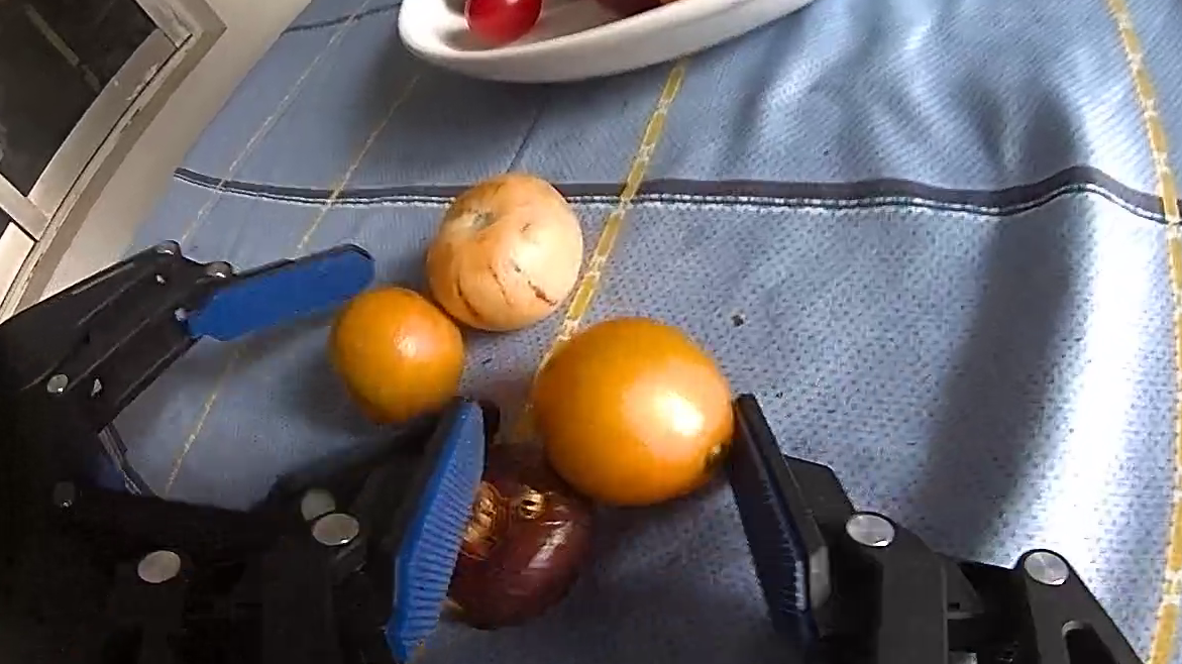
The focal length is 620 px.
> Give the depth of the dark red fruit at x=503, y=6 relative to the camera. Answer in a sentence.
That's 9.4 inches.
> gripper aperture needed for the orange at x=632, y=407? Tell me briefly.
Probably around 1.4 inches.
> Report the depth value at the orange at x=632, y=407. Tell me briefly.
4.3 inches or so.
